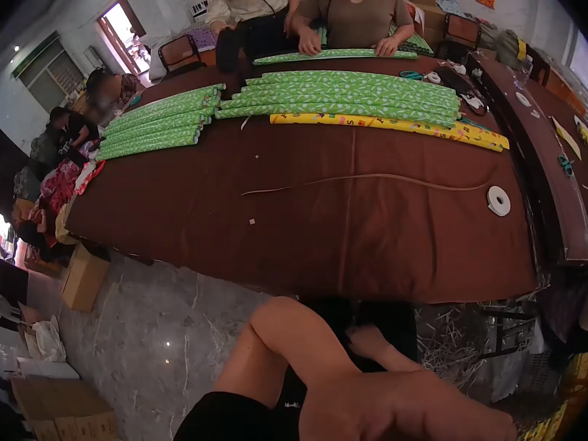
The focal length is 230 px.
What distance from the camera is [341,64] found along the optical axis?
2.530 feet

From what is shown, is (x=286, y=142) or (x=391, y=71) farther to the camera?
(x=391, y=71)

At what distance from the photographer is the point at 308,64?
790mm

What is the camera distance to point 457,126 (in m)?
0.466

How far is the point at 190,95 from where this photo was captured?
66.1 cm

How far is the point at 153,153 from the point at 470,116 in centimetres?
111.1

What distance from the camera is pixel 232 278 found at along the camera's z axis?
21.49 inches

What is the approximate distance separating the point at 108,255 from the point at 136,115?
4.391ft

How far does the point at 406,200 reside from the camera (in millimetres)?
442

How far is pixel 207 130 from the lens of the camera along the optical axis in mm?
662

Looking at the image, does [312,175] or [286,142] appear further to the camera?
[286,142]

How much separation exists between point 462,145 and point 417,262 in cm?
37.7

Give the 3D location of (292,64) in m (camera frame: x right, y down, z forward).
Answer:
(-0.005, -0.652, 0.784)

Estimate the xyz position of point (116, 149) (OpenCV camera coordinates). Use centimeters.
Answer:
(-79.3, -32.1, 73.9)

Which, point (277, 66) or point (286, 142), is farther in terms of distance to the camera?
point (277, 66)

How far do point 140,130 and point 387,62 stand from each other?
1.048 meters

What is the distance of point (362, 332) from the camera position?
0.475m

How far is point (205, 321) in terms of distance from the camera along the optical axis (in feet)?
3.878

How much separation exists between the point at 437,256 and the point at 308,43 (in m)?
0.840

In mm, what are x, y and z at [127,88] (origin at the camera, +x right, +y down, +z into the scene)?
(-1325, -1065, 1200)

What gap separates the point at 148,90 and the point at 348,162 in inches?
70.38
